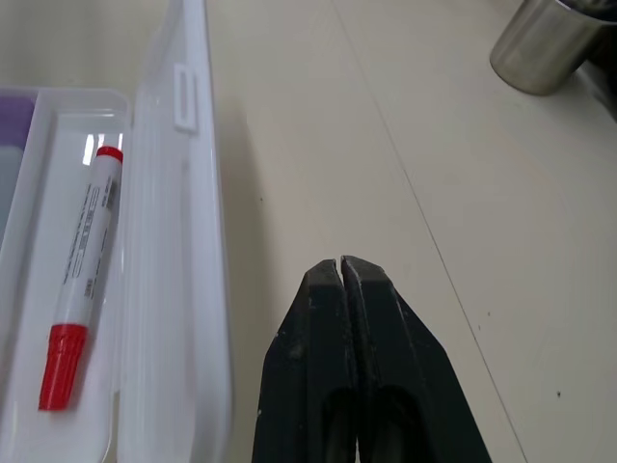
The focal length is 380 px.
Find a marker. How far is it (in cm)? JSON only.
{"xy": [73, 309], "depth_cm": 16.1}
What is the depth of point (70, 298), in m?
0.163
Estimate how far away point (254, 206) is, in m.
0.217
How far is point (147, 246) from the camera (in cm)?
18.0
